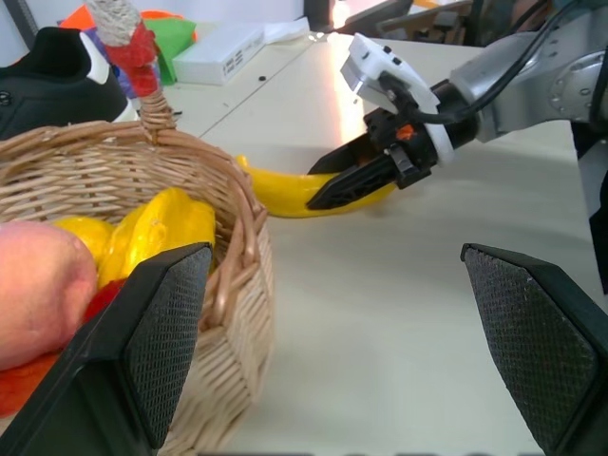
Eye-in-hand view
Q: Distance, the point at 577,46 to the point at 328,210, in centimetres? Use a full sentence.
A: The 3D distance between the point at 577,46 and the point at 328,210 comes to 19.4 centimetres.
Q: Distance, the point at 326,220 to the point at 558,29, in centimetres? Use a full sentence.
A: The 3D distance between the point at 326,220 and the point at 558,29 comes to 20.0 centimetres.
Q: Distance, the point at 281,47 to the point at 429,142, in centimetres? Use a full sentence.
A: The 3D distance between the point at 281,47 and the point at 429,142 comes to 47.6 centimetres.
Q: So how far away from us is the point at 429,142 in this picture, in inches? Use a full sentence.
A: Seen from the camera, the point at 429,142 lies at a depth of 10.4 inches.
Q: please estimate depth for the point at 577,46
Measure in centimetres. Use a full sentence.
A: The point at 577,46 sits 23.3 centimetres from the camera.
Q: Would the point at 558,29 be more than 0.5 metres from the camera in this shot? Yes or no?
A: no
